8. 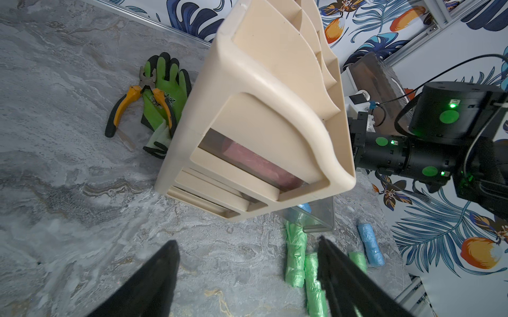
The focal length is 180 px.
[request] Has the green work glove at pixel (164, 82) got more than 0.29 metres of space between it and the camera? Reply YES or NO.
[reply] YES.
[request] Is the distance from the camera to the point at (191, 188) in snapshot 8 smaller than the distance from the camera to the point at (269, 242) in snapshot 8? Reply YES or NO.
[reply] YES.
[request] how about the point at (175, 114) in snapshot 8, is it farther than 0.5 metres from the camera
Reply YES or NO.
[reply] NO.
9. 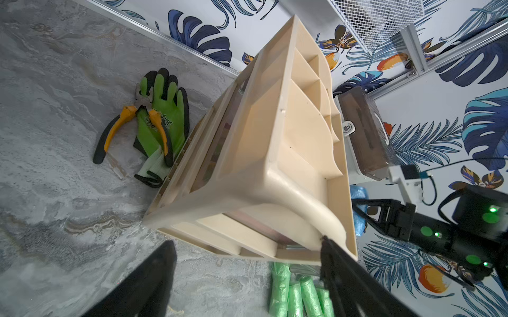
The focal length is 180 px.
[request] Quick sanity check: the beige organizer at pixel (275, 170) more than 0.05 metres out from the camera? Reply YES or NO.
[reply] YES.
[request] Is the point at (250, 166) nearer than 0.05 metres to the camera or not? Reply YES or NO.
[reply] NO.
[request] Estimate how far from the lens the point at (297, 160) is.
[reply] I'd estimate 0.20 metres.
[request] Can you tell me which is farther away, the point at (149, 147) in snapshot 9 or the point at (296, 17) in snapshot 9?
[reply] The point at (149, 147) in snapshot 9 is further away.
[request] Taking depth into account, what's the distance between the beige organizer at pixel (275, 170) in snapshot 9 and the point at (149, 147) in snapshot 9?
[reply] 0.29 metres
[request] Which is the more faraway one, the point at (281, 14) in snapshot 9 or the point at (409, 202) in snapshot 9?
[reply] The point at (281, 14) in snapshot 9 is further away.
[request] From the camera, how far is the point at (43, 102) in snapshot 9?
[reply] I'd say 0.25 metres.
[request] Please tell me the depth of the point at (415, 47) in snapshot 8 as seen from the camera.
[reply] It's about 0.67 metres away.
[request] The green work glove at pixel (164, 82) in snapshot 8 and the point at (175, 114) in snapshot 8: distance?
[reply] Looks like 0.07 metres.
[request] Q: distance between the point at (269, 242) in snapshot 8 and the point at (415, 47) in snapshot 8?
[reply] Around 0.85 metres.
